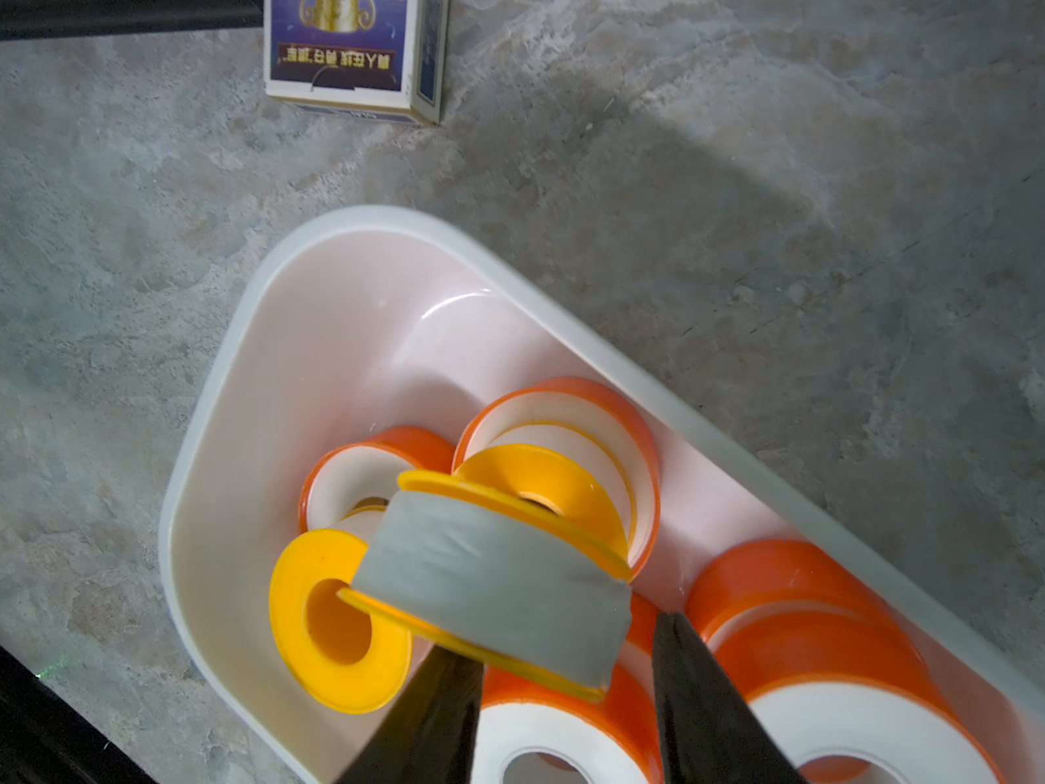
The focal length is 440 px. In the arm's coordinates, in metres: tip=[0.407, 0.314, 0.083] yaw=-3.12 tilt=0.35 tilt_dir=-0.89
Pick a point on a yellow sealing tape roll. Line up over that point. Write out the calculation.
Yellow sealing tape roll: at (343, 649)
Going straight down, the gripper lands at: (604, 489)
Error right in the picture ≈ -0.082 m
Error up in the picture ≈ -0.042 m
Picture right, in the arm's axes = (cos(yaw), sin(yaw)) = (cos(-3.12), sin(-3.12)) = (-1.000, -0.022)
Picture up, in the arm's axes = (-sin(yaw), cos(yaw)) = (0.022, -1.000)
Move = error right · picture right + error up · picture up = -0.082 · (-1.000, -0.022) + (-0.042) · (0.022, -1.000) = (0.081, 0.044) m
Goal = tip + move = (0.407, 0.314) + (0.081, 0.044) = (0.488, 0.358) m
Length of the move = √(0.081² + 0.044²) = 0.092 m
Lined up before the move (within 0.02 m)? 0.092 ≥ 0.02, so no
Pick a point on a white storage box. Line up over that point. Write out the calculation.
White storage box: at (386, 328)
Going straight down, the gripper lands at: (604, 489)
Error right in the picture ≈ -0.084 m
Error up in the picture ≈ 0.057 m
Picture right, in the arm's axes = (cos(yaw), sin(yaw)) = (cos(-3.12), sin(-3.12)) = (-1.000, -0.022)
Picture up, in the arm's axes = (-sin(yaw), cos(yaw)) = (0.022, -1.000)
Move = error right · picture right + error up · picture up = -0.084 · (-1.000, -0.022) + 0.057 · (0.022, -1.000) = (0.085, -0.055) m
Goal = tip + move = (0.407, 0.314) + (0.085, -0.055) = (0.492, 0.259) m
Length of the move = √(0.085² + (-0.055)²) = 0.101 m
Lined up before the move (within 0.02 m)? 0.101 ≥ 0.02, so no
